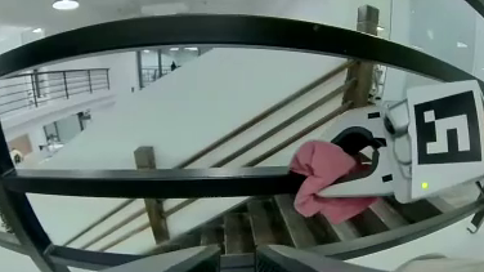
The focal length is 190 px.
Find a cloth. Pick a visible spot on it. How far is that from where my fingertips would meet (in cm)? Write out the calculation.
Where the fingertips would meet: pixel (253, 241), depth ≈ 11.0 cm
Cloth: pixel (322, 178), depth ≈ 20.7 cm
Ahead = object depth − fingertip depth = 20.7 − 11.0 = 9.7 cm
Right of the fingertips ≈ 8.3 cm
Down from the fingertips ≈ -2.4 cm
Straight-line distance = √(ahead² + right² + down²) = √(9.7² + 8.3² + (-2.4)²) = 13.0 cm
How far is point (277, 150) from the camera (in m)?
1.873
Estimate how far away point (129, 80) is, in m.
7.127
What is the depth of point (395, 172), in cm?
15.7
